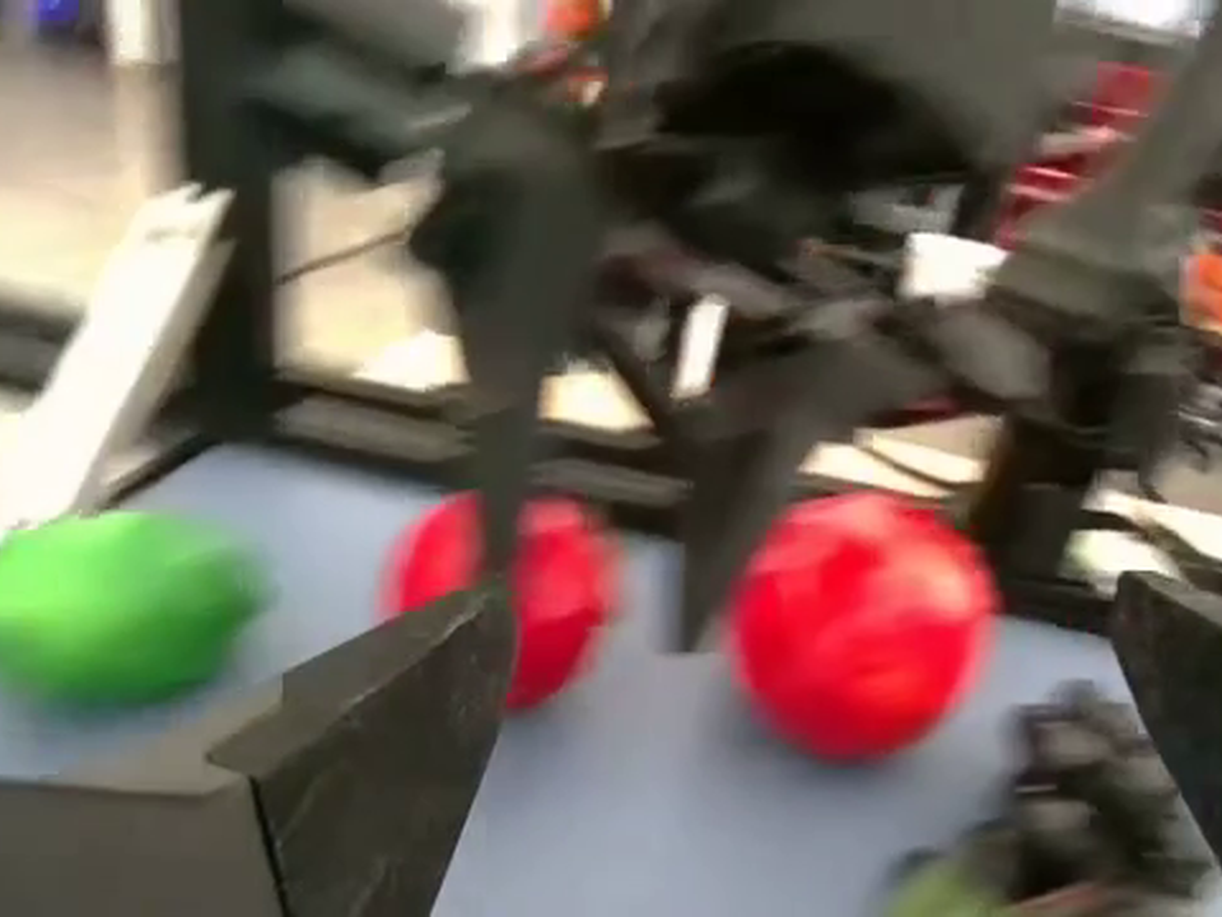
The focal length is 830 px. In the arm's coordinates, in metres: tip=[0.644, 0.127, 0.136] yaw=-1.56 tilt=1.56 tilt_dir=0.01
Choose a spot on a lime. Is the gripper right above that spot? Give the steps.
Lime: at (110, 607)
Where the gripper would land: below the image
Offset right in the image ≈ -0.155 m
Offset up in the image ≈ 0.083 m
Image right, in the arm's axes = (cos(yaw), sin(yaw)) = (cos(-1.56), sin(-1.56)) = (0.011, -1.000)
Image up, in the arm's axes = (-sin(yaw), cos(yaw)) = (1.000, 0.011)
Move = offset right × image right + offset up × image up = -0.155 × (0.011, -1.000) + 0.083 × (1.000, 0.011) = (0.081, 0.156) m
Goal = tip + move = (0.644, 0.127) + (0.081, 0.156) = (0.725, 0.283) m
Length of the move = √(0.081² + 0.156²) = 0.176 m
Lined up (within 0.02 m)? 0.176 ≥ 0.02, so no
